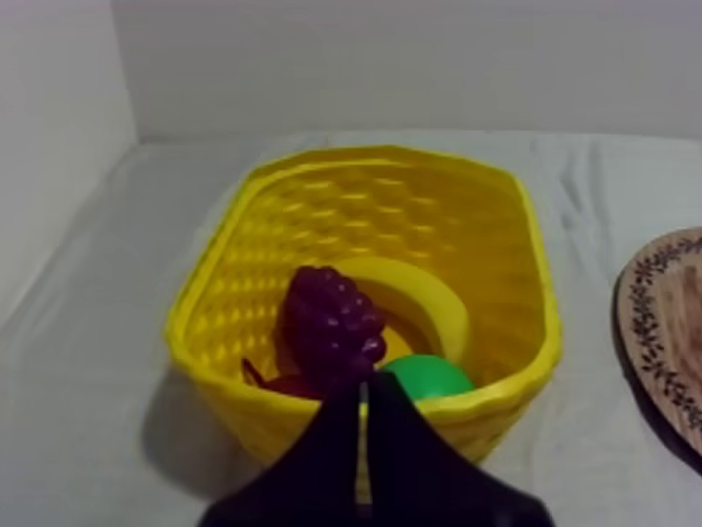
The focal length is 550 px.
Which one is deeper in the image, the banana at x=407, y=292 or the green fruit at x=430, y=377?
It would be the banana.
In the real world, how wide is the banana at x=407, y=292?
I'd put it at 3.9 centimetres.
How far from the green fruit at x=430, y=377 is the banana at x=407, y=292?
Straight line: 10.0 centimetres.
